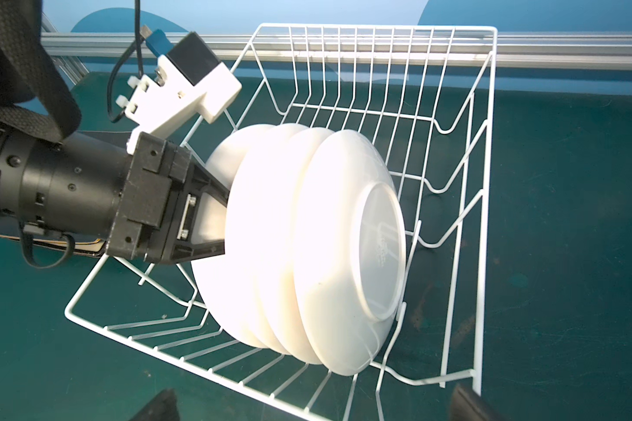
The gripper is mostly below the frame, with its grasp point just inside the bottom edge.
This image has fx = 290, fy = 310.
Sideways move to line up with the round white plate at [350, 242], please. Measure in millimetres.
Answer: Right: 33 mm
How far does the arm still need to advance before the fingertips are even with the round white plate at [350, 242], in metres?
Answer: 0.12 m
